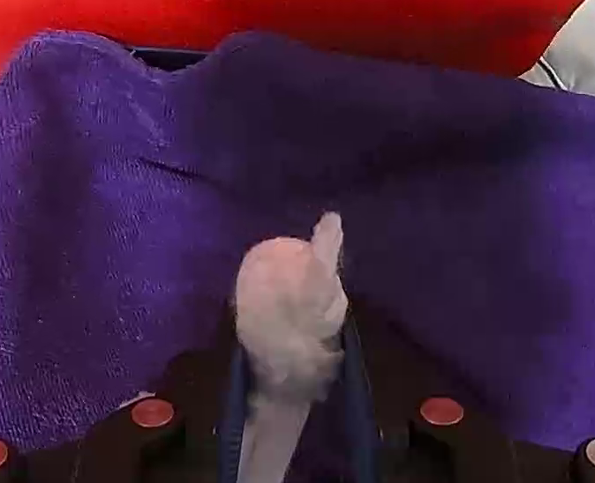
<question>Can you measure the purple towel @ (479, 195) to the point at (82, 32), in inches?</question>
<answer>5.5 in or so.</answer>
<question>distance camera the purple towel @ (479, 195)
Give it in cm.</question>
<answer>Close to 18.3 cm.</answer>
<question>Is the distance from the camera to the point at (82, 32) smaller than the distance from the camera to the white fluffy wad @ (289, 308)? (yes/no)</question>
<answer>No.</answer>
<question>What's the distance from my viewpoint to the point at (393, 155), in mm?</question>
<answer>It's roughly 171 mm from the lens.</answer>
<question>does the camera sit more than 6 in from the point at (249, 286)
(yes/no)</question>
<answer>No.</answer>
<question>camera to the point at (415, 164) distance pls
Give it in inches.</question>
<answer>Estimated at 6.9 in.</answer>
